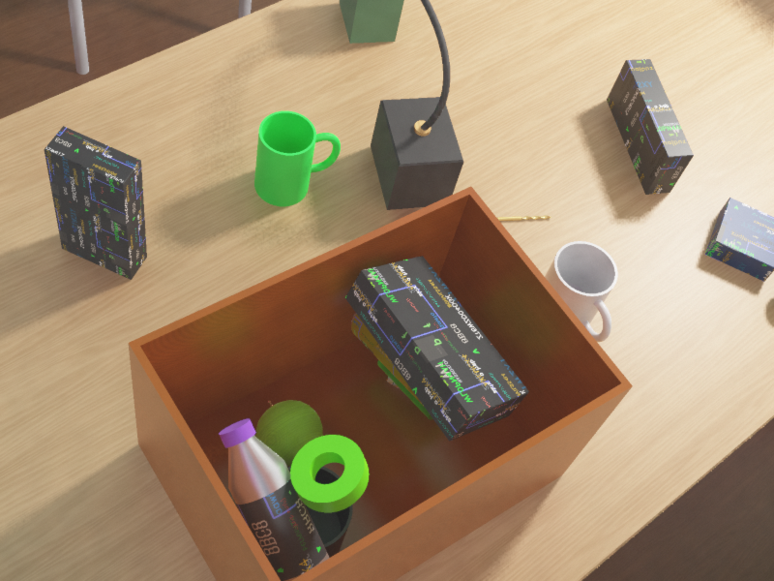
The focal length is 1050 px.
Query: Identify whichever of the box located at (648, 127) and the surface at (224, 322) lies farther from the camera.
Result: The box located at (648, 127)
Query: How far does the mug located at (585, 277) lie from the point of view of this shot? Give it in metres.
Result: 1.27 m
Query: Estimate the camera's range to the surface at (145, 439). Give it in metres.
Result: 1.05 m
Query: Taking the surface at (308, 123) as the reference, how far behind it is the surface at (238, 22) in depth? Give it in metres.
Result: 0.20 m
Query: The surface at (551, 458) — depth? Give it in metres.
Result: 1.03 m
